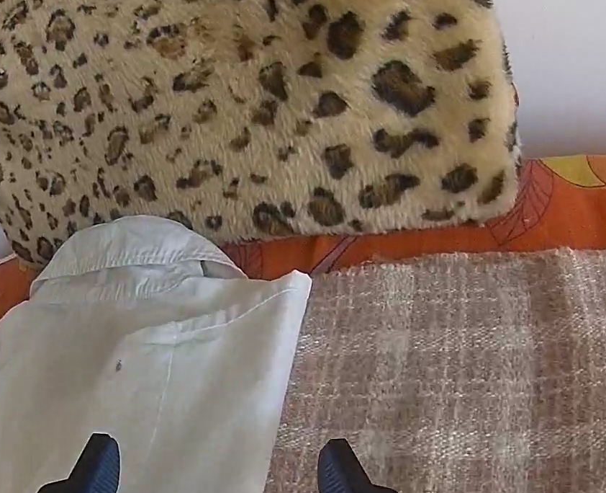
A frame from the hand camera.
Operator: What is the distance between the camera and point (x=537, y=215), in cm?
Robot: Approximately 18.4 cm.
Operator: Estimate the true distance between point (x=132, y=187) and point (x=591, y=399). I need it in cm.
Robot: Around 23.7 cm.
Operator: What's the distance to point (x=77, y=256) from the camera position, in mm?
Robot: I'd estimate 248 mm.
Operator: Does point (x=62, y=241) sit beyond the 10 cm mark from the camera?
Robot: yes
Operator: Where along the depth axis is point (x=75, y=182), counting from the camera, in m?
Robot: Its depth is about 0.254 m.
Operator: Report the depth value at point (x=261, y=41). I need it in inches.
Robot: I'd say 7.1 in.
